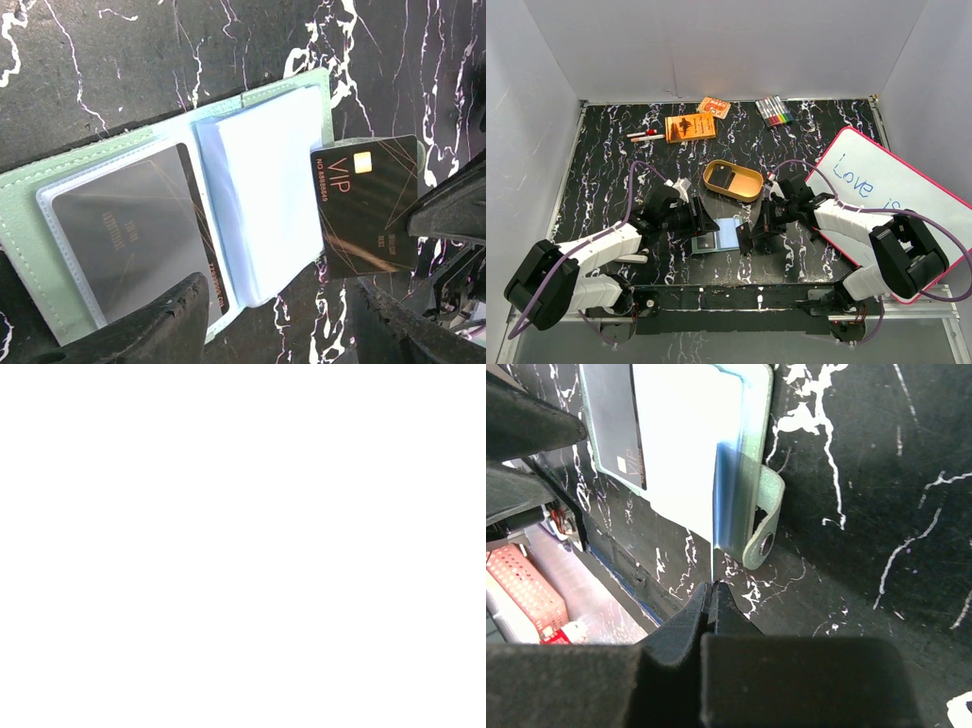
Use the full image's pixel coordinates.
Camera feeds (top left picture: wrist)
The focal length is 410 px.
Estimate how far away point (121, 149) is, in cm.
14.1
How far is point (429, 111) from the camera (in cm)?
30.1
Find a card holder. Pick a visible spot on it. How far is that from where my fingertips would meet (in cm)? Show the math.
Where the fingertips would meet: at (277, 279), depth ≈ 14.9 cm
Card holder: at (14, 221), depth ≈ 12.7 cm
Ahead = object depth - fingertip depth = 12.7 - 14.9 = -2.2 cm
Right of the fingertips ≈ -8.3 cm
Down from the fingertips ≈ -2.0 cm
Straight-line distance = √(ahead² + right² + down²) = √((-2.2)² + (-8.3)² + (-2.0)²) = 8.8 cm
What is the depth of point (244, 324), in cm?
22.0
